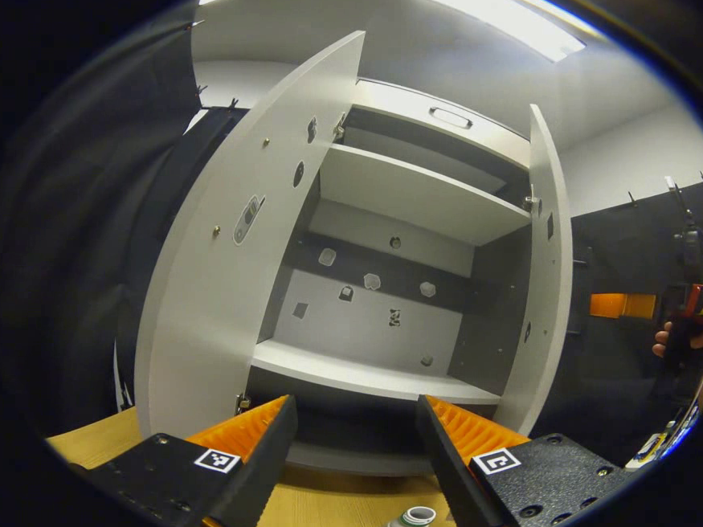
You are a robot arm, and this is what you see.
Q1. Order the point at (323,276) and the point at (329,451) by distance to the camera: which is closest?
A1. point at (329,451)

Q2. Compute the depth of the cabinet at (379,304) in camera coordinates. Use m.
A2. 0.646

Q3. How far away from the viewer does the point at (203,294) sit, in m?
A3. 0.173

Q4. How far is the point at (496,342) from me, looking through this camera, in m?
A4. 0.468

Q5. Distance of the point at (243,370) from the lens, in m?
A5. 0.310

Q6. Estimate depth: the point at (514,234). Use m.
A6. 0.523

